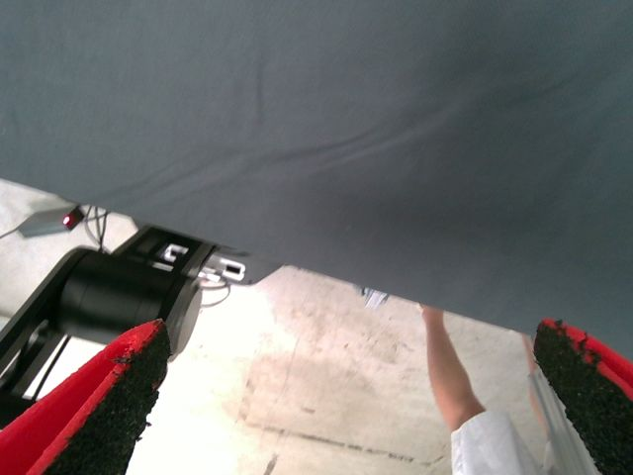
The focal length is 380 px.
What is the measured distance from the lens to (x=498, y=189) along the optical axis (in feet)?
0.60

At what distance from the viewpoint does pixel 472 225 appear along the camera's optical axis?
0.651 ft

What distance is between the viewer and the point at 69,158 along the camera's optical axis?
0.20 metres

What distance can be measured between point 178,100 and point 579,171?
0.614ft

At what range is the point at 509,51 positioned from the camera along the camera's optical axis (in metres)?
0.15

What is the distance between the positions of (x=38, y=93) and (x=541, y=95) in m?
0.23

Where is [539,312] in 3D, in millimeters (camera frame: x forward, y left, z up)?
(231, -134, -41)

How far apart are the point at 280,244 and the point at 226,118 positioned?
0.08 meters

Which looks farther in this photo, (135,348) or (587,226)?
(587,226)

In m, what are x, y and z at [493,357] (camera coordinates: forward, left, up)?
(1.594, -0.731, -0.475)

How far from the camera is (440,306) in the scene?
0.786 ft

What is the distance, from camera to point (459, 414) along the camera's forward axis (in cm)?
89.0

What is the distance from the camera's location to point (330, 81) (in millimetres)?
162

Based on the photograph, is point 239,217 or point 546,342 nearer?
point 546,342

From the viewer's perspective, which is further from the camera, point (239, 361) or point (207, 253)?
point (239, 361)

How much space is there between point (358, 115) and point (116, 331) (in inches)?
17.39

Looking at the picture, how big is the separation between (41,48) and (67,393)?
168mm

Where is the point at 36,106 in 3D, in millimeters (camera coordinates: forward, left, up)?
(183, 138, 67)

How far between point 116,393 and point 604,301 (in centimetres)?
25.3

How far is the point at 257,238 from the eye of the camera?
0.22m

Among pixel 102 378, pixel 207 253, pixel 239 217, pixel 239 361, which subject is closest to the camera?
pixel 102 378

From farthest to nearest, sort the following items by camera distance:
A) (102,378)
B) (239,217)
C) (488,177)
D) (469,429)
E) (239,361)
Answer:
(239,361) → (469,429) → (239,217) → (488,177) → (102,378)

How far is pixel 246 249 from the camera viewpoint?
0.23m
